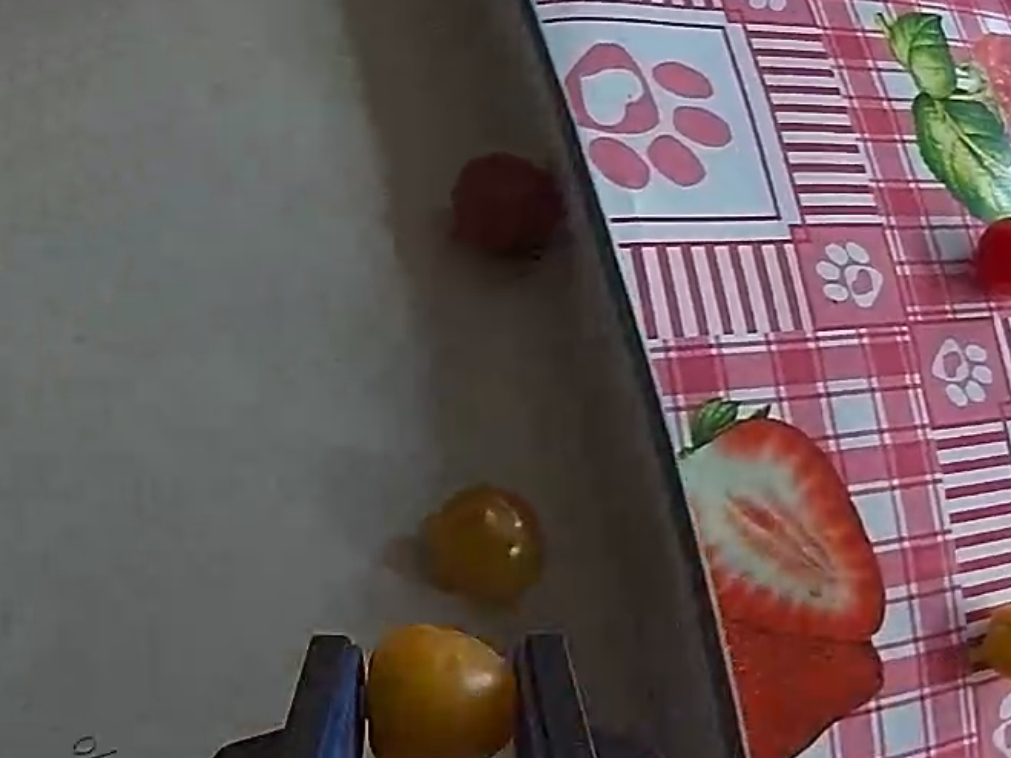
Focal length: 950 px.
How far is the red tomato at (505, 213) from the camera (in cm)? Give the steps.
True size ≈ 2.4 cm
Endpoints: (486, 256), (529, 160)
Size in the image = √((529 − 486)² + (256 − 160)²) = 105 px
Depth = focal length × true size / size in the image = 950 × 2.4 / 105 = 21.7 cm
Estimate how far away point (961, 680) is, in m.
0.20
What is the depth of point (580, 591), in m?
0.20
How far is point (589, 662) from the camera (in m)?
0.20
